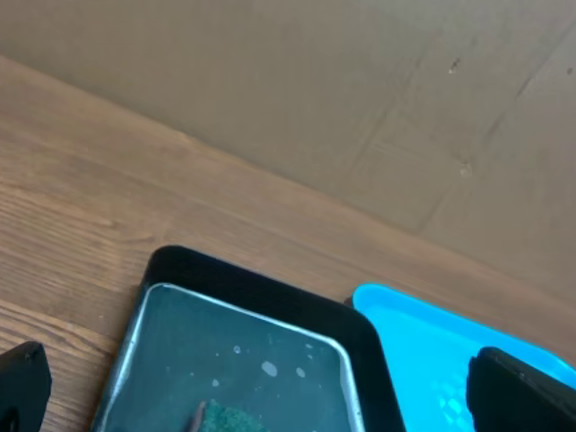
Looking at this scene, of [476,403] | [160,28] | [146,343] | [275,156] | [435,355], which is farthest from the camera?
[275,156]

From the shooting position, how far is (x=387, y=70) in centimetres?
57.4

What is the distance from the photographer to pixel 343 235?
0.562 meters

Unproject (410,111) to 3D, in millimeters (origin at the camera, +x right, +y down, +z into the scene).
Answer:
(165, -143, 600)

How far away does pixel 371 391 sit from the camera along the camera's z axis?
32.0 cm

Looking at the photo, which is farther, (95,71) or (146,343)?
(95,71)

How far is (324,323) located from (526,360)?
28.0cm

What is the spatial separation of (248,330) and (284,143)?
0.346 m

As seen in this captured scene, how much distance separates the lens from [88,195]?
389 millimetres

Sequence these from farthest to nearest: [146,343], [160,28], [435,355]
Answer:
[160,28] > [435,355] > [146,343]

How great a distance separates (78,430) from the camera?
0.224m

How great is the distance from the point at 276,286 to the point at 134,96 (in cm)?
38.7

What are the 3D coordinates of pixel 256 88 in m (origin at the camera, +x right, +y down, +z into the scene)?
(-0.043, -0.173, 0.584)

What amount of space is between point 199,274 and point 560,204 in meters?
0.586

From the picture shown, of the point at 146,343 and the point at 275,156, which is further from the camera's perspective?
the point at 275,156

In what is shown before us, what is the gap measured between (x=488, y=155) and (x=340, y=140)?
0.212 m

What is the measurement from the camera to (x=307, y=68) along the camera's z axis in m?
0.573

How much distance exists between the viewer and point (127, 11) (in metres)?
0.537

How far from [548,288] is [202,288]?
2.120 ft

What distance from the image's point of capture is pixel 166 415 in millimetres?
246

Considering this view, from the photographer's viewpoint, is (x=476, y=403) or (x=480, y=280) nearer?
(x=476, y=403)

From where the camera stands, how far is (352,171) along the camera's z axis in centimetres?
64.1

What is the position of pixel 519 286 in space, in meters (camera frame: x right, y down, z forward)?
(0.360, 0.109, 0.696)
